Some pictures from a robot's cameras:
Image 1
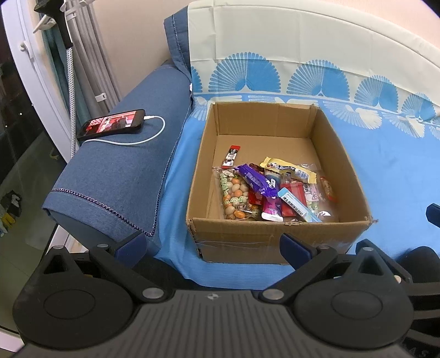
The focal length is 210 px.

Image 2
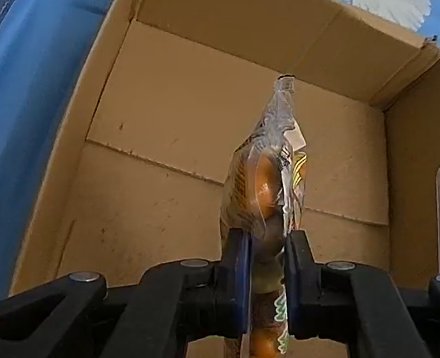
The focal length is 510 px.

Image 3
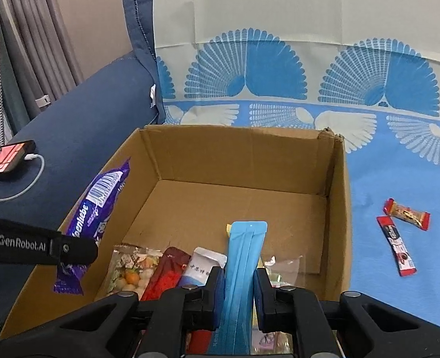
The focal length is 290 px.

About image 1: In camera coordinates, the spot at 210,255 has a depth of 33.9 centimeters.
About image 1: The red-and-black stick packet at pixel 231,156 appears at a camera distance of 47.6 centimeters.
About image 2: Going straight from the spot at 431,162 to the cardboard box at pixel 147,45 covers 26.4 centimeters.
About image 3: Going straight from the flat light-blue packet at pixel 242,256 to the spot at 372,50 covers 55.4 centimeters.
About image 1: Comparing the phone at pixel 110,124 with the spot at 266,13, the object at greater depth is the spot at 266,13.
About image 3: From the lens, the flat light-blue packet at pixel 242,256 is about 13.7 centimeters away.
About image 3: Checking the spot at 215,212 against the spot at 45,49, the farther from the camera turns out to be the spot at 45,49.
